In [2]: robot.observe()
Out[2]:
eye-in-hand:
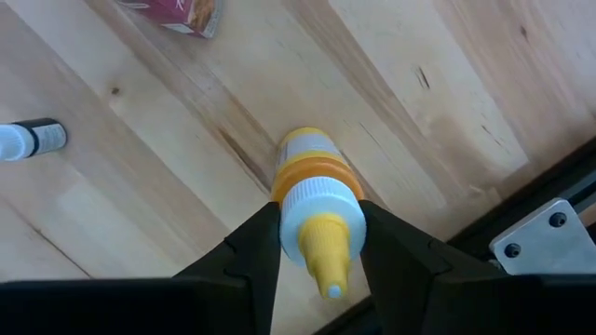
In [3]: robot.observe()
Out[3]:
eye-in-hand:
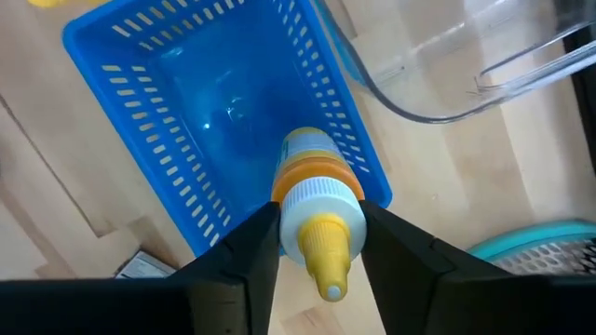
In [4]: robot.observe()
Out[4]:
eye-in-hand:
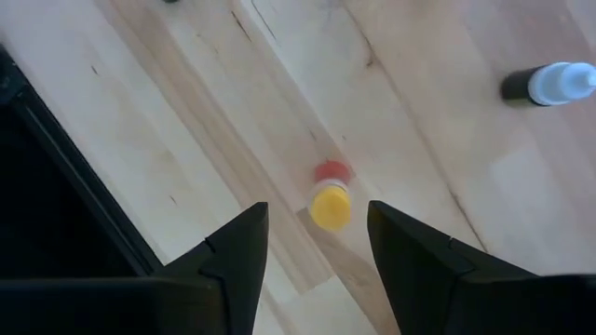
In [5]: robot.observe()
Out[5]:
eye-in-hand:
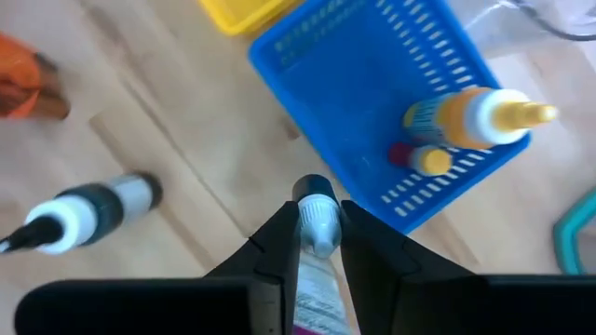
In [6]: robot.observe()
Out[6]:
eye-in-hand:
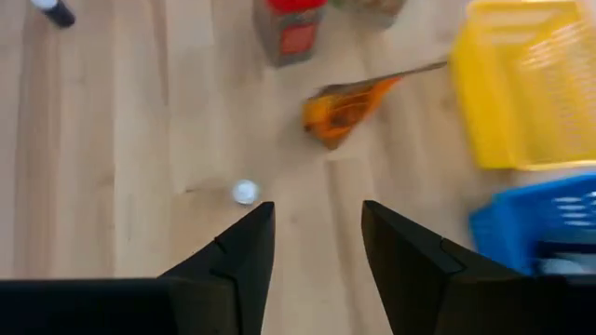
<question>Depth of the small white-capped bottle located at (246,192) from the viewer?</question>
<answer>236 millimetres.</answer>
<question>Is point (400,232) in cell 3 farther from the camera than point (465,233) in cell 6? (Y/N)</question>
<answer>N.</answer>
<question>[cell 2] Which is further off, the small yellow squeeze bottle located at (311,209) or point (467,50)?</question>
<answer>Point (467,50).</answer>
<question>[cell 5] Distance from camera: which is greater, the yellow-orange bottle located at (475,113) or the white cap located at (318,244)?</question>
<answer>The yellow-orange bottle.</answer>
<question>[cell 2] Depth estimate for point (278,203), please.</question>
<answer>103 millimetres.</answer>
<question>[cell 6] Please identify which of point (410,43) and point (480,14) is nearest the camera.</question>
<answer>Point (480,14).</answer>
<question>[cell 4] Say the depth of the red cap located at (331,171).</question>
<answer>178 millimetres.</answer>
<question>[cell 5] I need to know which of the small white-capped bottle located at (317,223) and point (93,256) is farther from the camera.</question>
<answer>Point (93,256).</answer>
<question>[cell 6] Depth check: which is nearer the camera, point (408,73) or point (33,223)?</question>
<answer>Point (33,223).</answer>
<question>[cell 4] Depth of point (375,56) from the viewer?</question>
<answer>164 millimetres.</answer>
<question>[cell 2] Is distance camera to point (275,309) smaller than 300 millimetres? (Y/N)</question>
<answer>Y.</answer>
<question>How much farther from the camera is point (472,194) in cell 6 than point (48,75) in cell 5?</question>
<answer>57 millimetres.</answer>
